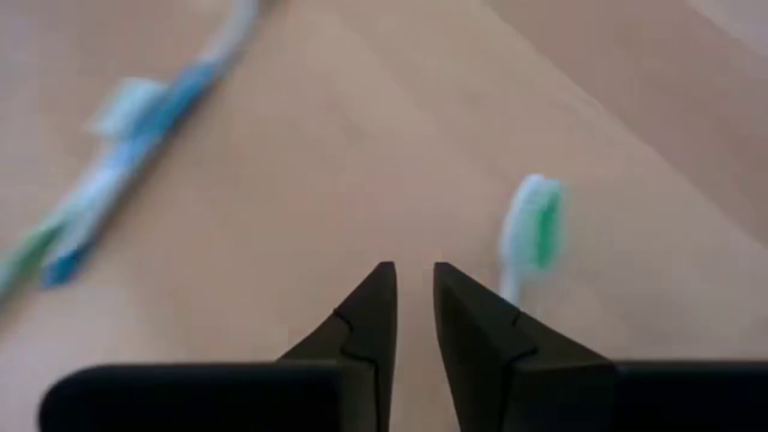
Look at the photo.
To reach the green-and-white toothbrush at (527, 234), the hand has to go right.
